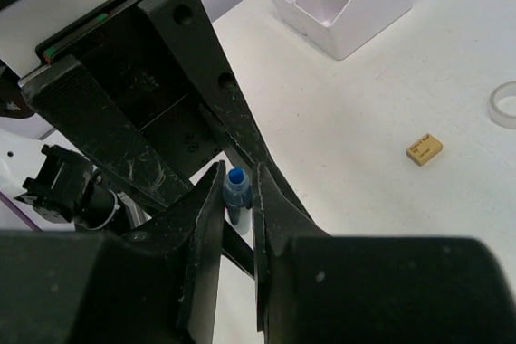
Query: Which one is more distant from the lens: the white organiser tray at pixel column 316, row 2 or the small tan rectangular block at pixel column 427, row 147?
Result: It would be the white organiser tray.
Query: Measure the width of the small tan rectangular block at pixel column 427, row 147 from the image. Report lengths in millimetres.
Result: Somewhere near 24mm.
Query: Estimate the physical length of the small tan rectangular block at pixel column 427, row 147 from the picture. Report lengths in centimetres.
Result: Maybe 3.5cm.
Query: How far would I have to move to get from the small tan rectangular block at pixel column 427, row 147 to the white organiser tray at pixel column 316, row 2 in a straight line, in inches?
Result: About 11.2in.
